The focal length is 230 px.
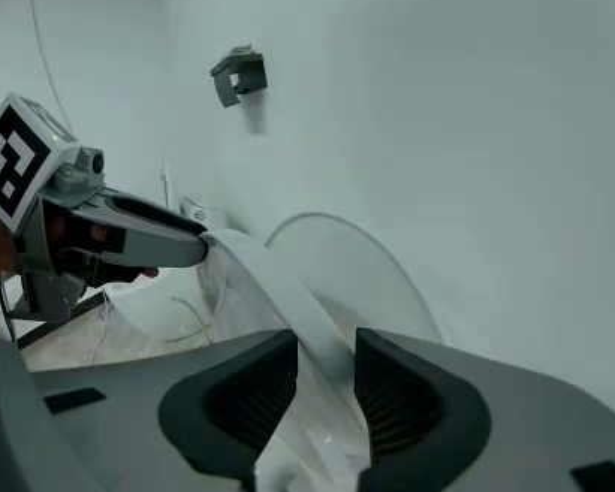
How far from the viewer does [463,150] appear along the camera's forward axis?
0.991ft

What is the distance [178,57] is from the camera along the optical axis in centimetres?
95.7

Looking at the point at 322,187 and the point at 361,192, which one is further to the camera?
the point at 322,187

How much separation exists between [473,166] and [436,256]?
0.676ft

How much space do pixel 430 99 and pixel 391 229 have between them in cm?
28.7

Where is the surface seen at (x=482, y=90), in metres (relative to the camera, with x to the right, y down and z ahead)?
(0.255, -0.223, 0.232)

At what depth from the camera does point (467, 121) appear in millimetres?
274

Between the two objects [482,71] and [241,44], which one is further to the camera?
[241,44]

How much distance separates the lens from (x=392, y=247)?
0.523 meters

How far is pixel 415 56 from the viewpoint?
0.893 feet

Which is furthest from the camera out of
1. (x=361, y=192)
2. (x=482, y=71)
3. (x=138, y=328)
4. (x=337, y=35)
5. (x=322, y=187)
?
(x=138, y=328)

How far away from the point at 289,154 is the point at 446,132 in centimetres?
45.2

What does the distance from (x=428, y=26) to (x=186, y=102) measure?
1.364 meters

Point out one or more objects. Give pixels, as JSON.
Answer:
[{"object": "tilted toilet seat", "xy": [268, 293]}]

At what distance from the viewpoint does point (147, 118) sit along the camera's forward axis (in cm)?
120.7

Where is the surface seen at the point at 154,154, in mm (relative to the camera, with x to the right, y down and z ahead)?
(-1054, -598, 1332)

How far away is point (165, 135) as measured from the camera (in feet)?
4.317

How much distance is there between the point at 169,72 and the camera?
1148mm
